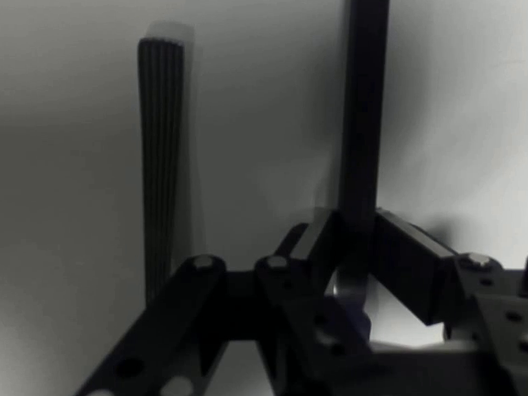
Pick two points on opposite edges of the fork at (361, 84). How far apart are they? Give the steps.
True span ≈ 1.2 cm
Edge pixels: (345, 83), (383, 86)
Span in the image = √((383 − 345)² + (86 − 83)²) = 38 px
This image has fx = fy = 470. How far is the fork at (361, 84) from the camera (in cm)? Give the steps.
Depth = focal length × true span / span in the image = 470 × 1.2 / 38 = 14.8 cm
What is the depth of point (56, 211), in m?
0.161
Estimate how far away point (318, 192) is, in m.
0.161
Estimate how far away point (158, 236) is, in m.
0.163
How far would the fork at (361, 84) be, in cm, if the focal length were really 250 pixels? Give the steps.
Depth = focal length × true span / span in the image = 250 × 1.2 / 38 = 7.9 cm
